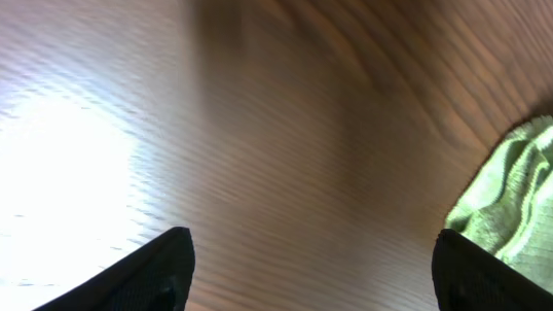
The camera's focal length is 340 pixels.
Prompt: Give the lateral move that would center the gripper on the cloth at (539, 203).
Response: 19.0 centimeters to the right.

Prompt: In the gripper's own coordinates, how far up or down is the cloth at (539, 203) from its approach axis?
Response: 10.5 centimeters down.

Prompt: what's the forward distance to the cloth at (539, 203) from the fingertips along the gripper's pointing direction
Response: 14.7 centimeters.

